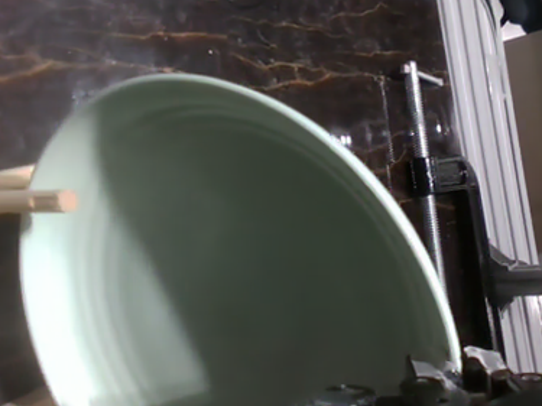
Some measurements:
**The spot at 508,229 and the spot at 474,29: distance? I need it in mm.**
roughly 254 millimetres

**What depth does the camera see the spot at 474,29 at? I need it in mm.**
roughly 800 millimetres

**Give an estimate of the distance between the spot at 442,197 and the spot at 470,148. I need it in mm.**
roughly 110 millimetres

